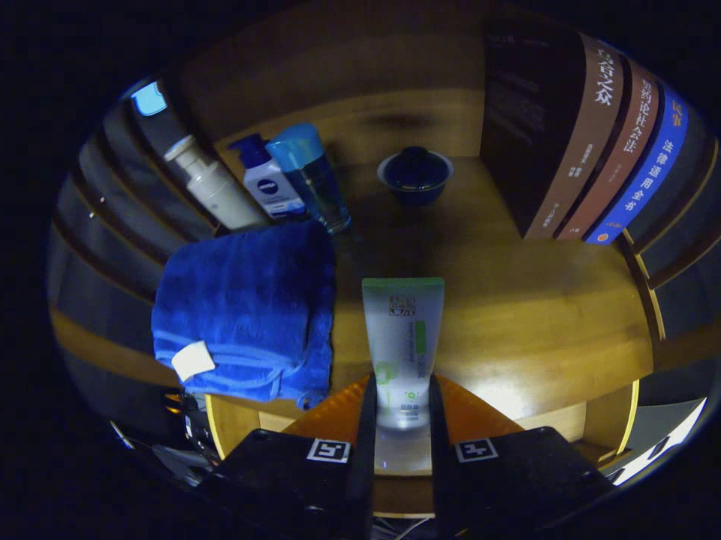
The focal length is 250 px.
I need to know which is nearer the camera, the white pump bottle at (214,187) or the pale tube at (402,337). The pale tube is closest.
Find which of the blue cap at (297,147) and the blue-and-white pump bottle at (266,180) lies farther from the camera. The blue-and-white pump bottle is further.
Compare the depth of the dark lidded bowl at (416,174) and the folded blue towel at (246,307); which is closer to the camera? Should be the folded blue towel.
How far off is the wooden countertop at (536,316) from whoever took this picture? That's 17 centimetres.
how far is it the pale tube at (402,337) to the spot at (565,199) My estimate is 19 centimetres.
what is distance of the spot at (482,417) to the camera It's 8 centimetres away.
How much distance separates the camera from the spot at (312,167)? It's roughly 18 centimetres from the lens.
